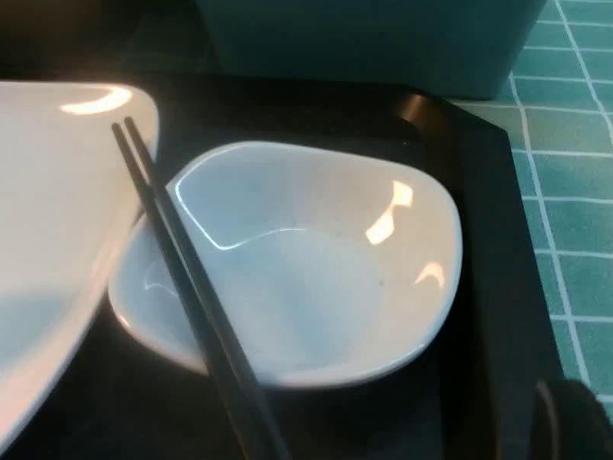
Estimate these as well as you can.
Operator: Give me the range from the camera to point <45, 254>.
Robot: I'd estimate 11.9 inches.
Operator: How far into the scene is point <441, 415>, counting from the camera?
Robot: It's about 9.6 inches away.
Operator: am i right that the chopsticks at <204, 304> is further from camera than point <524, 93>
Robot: No
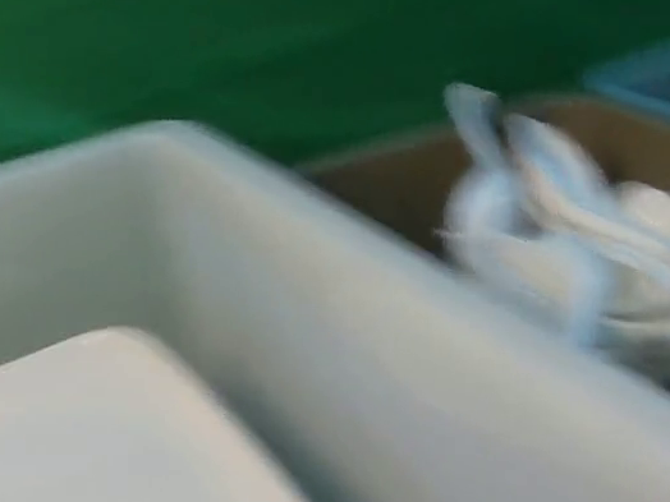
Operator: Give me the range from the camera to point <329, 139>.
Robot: I'd estimate 27.3 inches.
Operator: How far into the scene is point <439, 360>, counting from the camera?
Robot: It's about 15.8 inches away.
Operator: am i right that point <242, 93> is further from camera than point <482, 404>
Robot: Yes
